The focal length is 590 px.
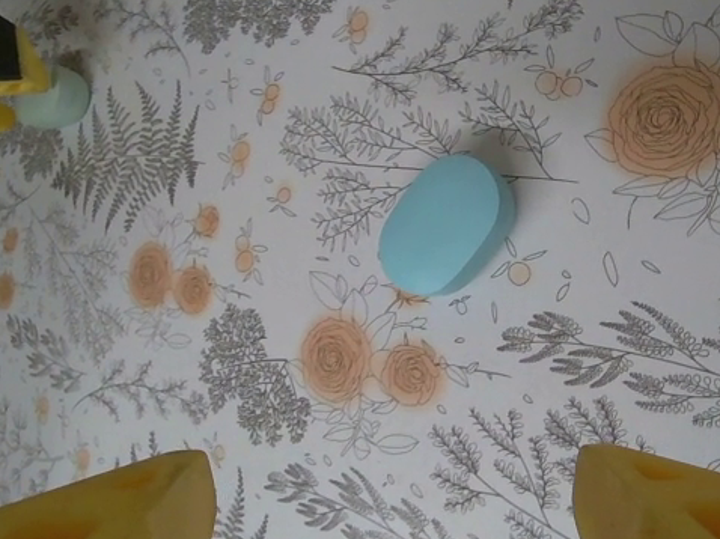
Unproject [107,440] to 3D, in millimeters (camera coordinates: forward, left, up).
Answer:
(374, 156, -106)

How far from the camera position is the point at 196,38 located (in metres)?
0.36

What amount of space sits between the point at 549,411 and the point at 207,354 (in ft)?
0.62

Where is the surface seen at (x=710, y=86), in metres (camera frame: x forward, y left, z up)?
(0.197, -0.123, 0.064)

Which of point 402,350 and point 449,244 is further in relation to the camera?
point 402,350

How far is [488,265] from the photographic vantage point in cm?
24.0

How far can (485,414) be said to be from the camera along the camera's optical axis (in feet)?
0.77

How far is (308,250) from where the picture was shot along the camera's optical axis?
29.4cm

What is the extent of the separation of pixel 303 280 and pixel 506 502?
0.450 ft

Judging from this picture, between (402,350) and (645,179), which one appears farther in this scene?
(402,350)

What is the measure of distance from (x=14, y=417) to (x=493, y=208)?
15.60 inches

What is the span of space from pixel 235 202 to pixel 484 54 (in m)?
0.15

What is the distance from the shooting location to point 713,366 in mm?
191

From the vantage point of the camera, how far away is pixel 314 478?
282 millimetres

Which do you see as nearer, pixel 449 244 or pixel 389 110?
pixel 449 244

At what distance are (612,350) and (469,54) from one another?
137 mm

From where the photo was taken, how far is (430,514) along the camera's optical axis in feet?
0.81

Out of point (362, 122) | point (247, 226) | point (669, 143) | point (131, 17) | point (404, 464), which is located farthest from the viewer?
point (131, 17)

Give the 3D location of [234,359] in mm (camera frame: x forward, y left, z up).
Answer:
(318, 66, -47)

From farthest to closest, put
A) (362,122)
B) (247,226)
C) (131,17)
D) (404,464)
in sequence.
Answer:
1. (131,17)
2. (247,226)
3. (362,122)
4. (404,464)

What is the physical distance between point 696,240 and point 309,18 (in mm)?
217

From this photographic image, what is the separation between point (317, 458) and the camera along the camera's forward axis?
282mm

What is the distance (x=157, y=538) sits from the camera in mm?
76
